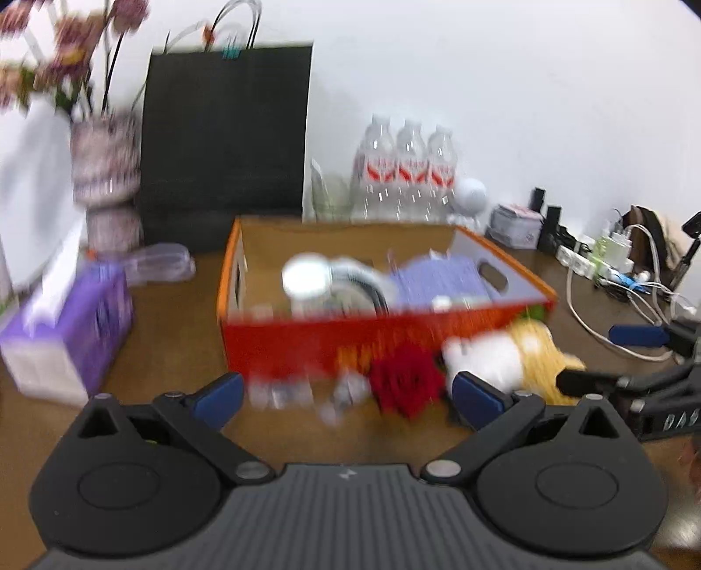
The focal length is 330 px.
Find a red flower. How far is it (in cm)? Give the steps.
Pixel: (405, 386)
Opposite edges: (375, 397), (437, 367)
Span in the image = √((437 − 375)² + (397 − 367)²) = 69 px
True span ≈ 5.4 cm
Depth = focal length × true span ÷ span in the image = 330 × 5.4 ÷ 69 = 25.8 cm
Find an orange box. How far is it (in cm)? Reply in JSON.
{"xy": [386, 337], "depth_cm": 25.8}
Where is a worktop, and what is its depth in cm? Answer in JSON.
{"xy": [175, 316], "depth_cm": 33.0}
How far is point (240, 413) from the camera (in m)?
0.231
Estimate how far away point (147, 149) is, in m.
0.377
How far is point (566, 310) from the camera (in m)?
0.425
